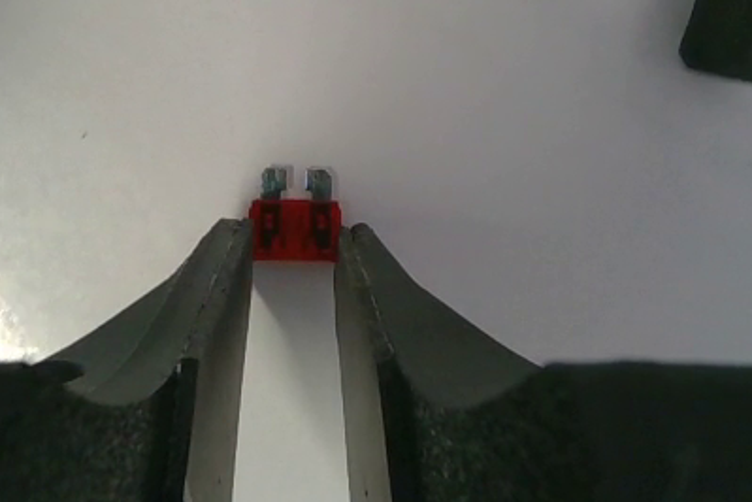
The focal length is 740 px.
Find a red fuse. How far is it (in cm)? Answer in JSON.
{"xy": [291, 229], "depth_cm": 14.7}
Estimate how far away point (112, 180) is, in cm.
15.0
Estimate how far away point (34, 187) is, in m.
0.151
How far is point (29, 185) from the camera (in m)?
0.151
